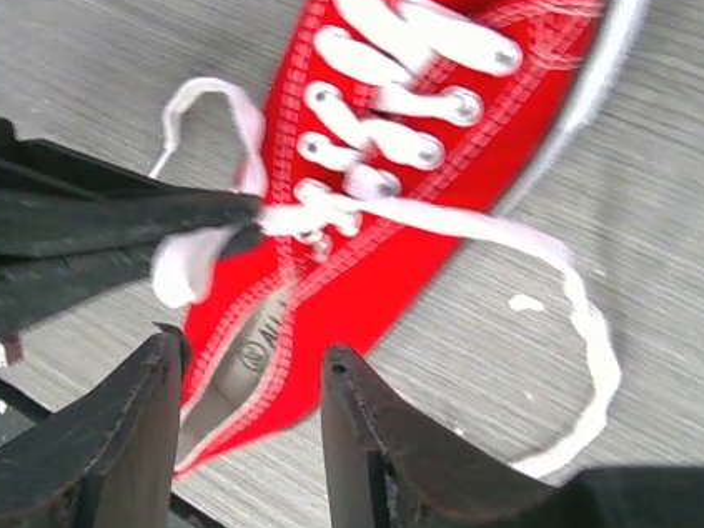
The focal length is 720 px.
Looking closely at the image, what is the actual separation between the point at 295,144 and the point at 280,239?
3.1cm

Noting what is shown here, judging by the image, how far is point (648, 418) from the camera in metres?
0.264

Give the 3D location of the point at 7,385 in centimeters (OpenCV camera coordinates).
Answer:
(-20.2, 7.1, 39.9)

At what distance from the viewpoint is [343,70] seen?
20.6 cm

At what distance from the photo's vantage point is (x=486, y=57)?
0.631 ft

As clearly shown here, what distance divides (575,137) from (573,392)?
0.093 m

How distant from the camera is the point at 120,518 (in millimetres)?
85

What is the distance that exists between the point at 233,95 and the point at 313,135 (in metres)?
0.063

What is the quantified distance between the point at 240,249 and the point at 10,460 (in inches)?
4.70

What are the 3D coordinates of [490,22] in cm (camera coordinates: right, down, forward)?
(3.5, -6.2, 19.1)

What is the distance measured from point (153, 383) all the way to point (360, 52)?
4.88 inches

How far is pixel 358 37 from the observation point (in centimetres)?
20.3

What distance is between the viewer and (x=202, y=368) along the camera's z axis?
25.3 cm

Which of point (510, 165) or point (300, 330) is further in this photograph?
point (300, 330)

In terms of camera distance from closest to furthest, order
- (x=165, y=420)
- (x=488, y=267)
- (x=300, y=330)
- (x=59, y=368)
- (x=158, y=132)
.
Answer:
1. (x=165, y=420)
2. (x=300, y=330)
3. (x=488, y=267)
4. (x=158, y=132)
5. (x=59, y=368)

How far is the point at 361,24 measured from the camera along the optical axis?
0.198m

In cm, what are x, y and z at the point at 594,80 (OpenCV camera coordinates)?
(6.4, -4.9, 20.2)

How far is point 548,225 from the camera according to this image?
0.821 feet

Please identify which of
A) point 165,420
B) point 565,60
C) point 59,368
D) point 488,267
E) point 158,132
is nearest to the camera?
point 165,420

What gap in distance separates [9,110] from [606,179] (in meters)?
0.252

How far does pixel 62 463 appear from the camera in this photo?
7.7cm

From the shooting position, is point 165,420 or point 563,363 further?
point 563,363
